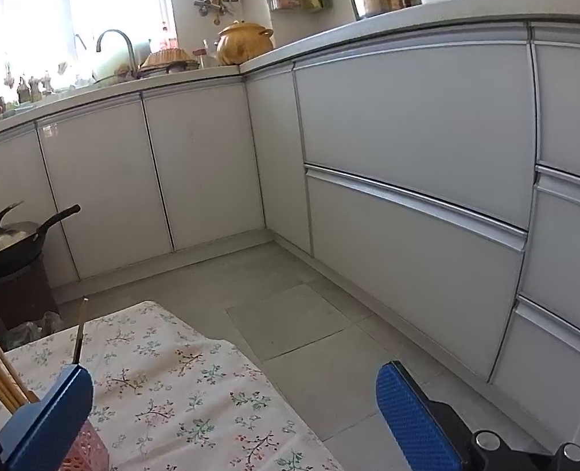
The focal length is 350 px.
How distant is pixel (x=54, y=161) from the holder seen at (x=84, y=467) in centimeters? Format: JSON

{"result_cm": 114.2}

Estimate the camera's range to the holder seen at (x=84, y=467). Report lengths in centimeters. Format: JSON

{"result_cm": 26.3}

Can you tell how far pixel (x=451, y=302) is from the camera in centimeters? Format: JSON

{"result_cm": 68.3}

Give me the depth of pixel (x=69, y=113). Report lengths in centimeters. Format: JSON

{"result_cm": 103.7}

